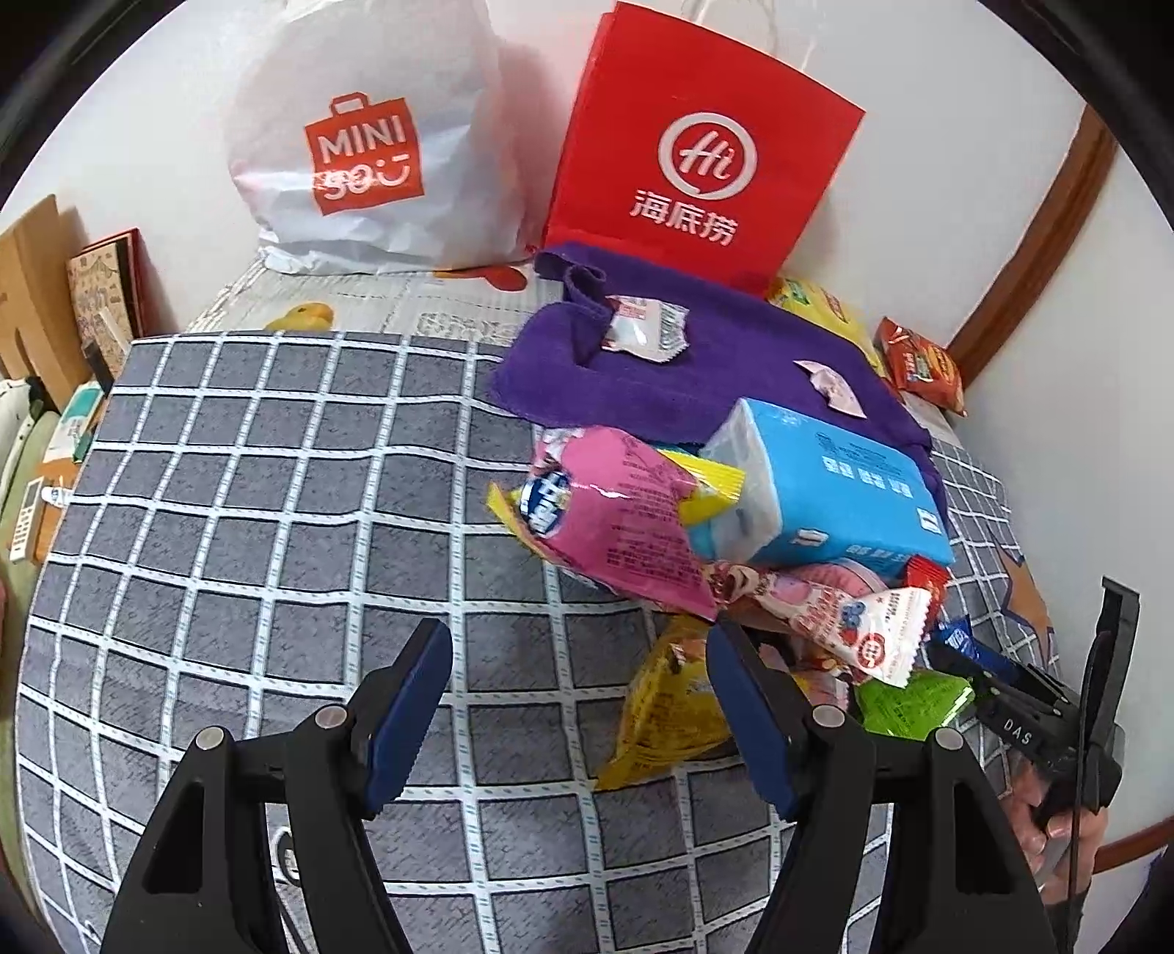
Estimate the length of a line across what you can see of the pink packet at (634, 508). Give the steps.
Actual size: about 5.7 cm
Edge pixels: (607, 585), (655, 450)
Size in the image = sqrt((655 - 607)^2 + (585 - 450)^2) = 143 px
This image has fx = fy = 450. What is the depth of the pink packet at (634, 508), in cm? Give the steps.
Distance = focal length * actual size / size in the image = 450 * 5.7 / 143 = 17.9 cm
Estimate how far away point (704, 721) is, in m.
0.14
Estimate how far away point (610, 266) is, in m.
0.36
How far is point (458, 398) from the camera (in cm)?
24.2
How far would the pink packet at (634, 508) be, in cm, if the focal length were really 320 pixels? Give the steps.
Distance = focal length * actual size / size in the image = 320 * 5.7 / 143 = 12.8 cm
